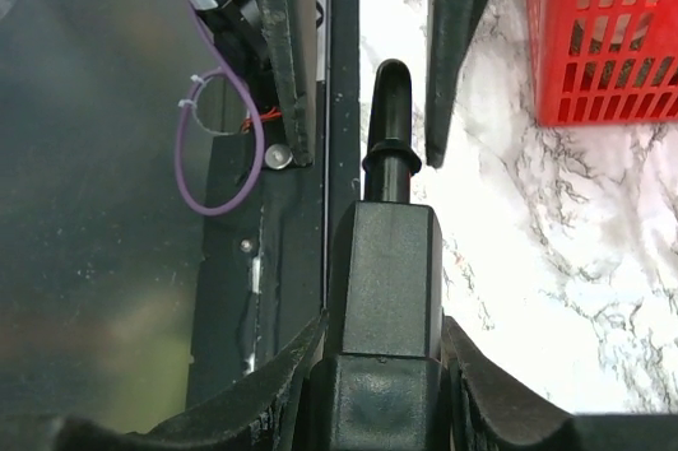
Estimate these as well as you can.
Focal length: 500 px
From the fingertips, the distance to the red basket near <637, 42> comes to 34.3 centimetres.
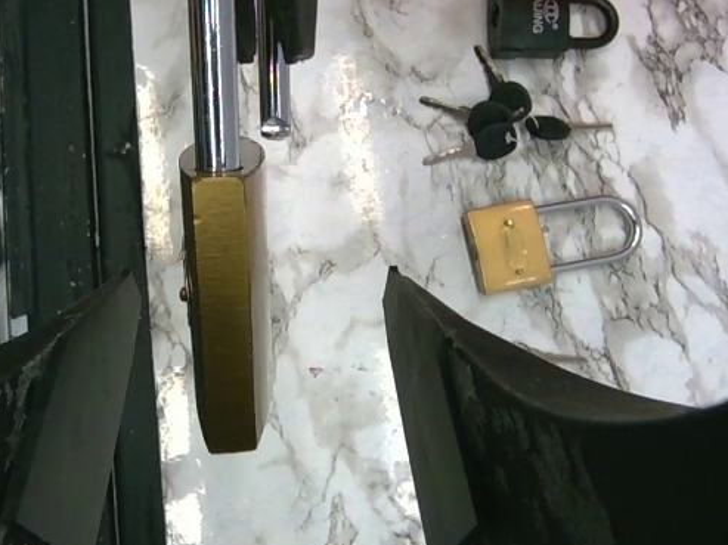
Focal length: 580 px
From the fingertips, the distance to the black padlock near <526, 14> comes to 33.3 centimetres.
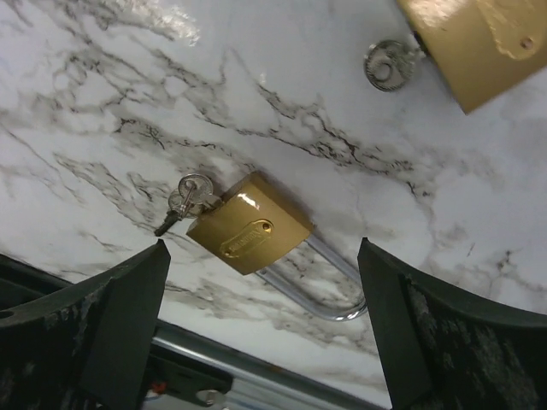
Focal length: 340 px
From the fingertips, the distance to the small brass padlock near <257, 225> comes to 2.8 centimetres.
